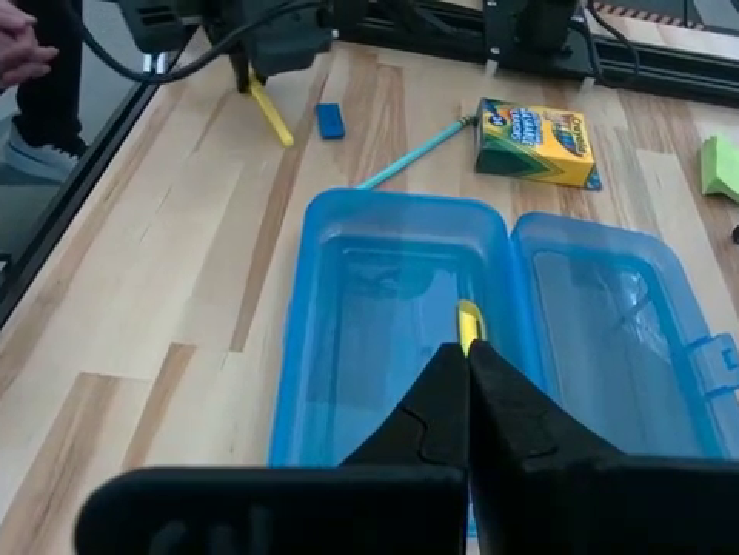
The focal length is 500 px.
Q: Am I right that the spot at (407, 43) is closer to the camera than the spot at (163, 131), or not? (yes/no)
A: No
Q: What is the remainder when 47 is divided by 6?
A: Five
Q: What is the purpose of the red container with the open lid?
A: The container with the open lid is blue rather than red.
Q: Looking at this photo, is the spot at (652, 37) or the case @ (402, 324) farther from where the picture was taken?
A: The spot at (652, 37)
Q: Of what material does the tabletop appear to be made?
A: The tabletop appears to be made of wood.
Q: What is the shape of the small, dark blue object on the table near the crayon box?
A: A rectangular block
